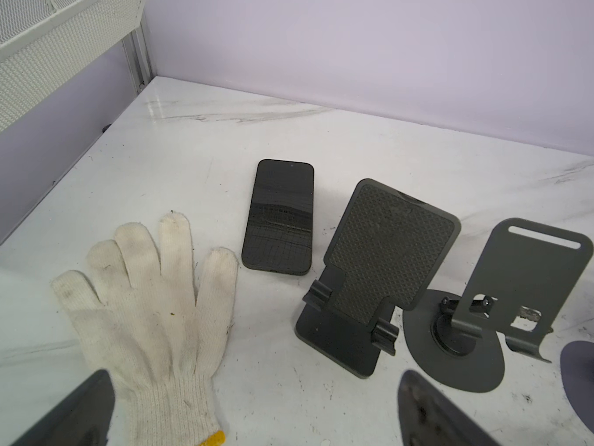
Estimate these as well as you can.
forward fingertip travel left to the white glove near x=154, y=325 (centimeters): 12.8
left/right shift for the white glove (centimeters): 9.1 left
